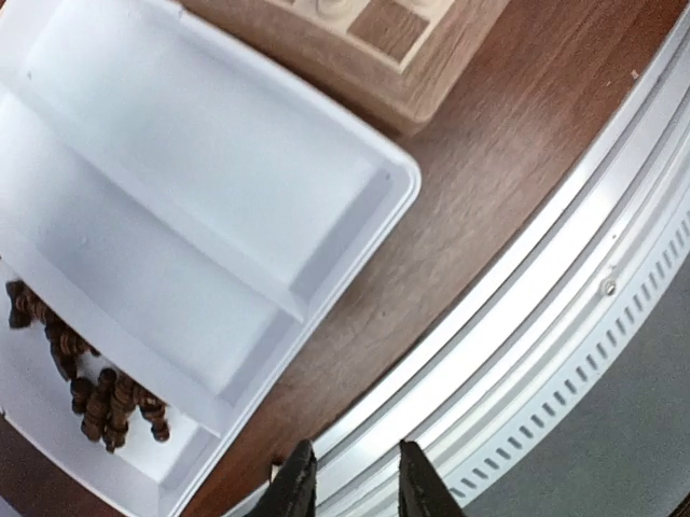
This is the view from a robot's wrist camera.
[request] the depth at the white tray at 216,183?
[reply] 174 millimeters
[request] what depth is the spot at pixel 438,372 at
[reply] 203 millimeters
[request] Say the depth of the metal rail at 518,323.
[reply] 201 millimeters
[request] In this picture, how far from the camera is the spot at pixel 155,246?
[reply] 176 millimeters
[request] What's the spatial distance between the spot at pixel 155,246 and the spot at pixel 167,352?
[reply] 61 millimeters
